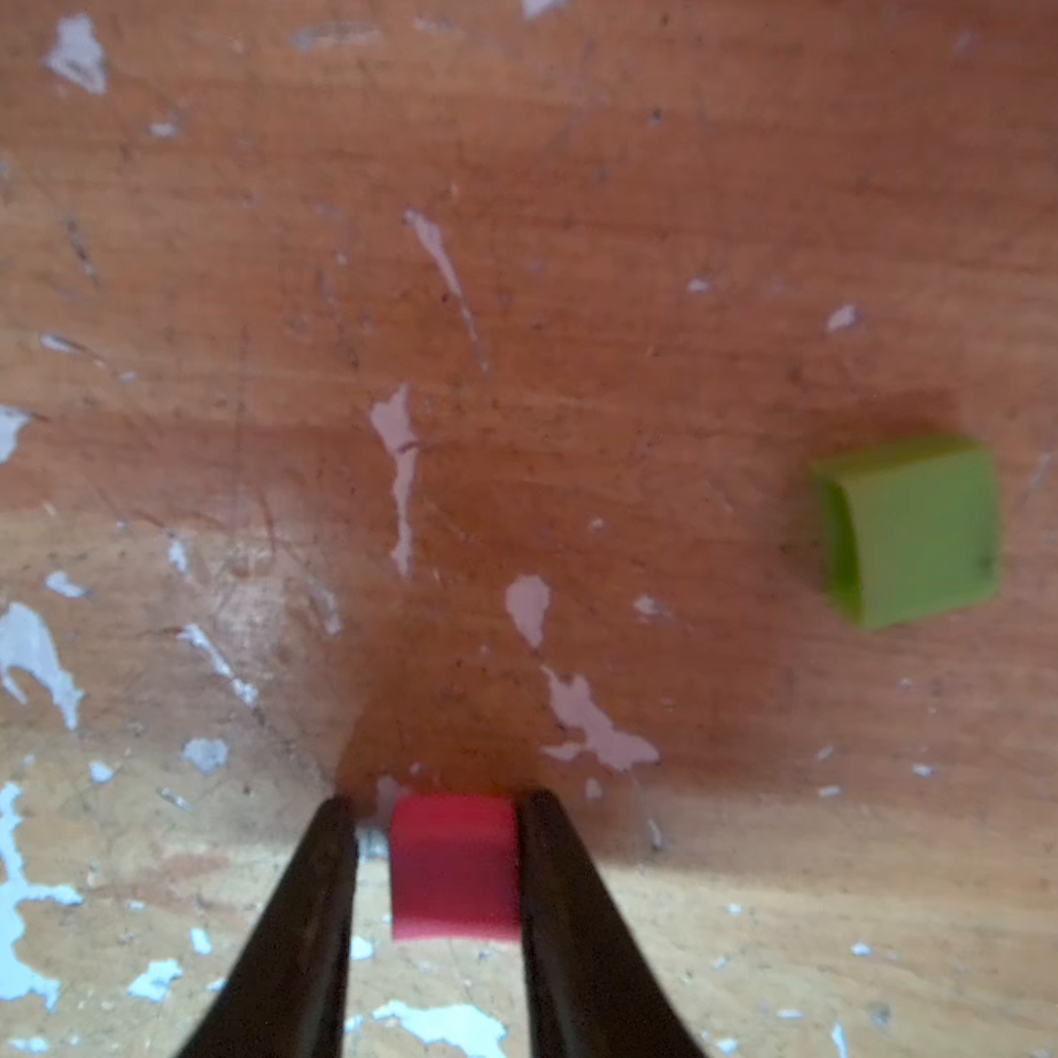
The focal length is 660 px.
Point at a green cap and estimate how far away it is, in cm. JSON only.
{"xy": [912, 531], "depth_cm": 7.4}
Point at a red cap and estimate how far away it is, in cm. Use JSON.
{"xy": [455, 867], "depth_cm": 9.1}
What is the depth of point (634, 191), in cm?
7.3
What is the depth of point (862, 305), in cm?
7.6
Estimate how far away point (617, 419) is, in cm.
8.0
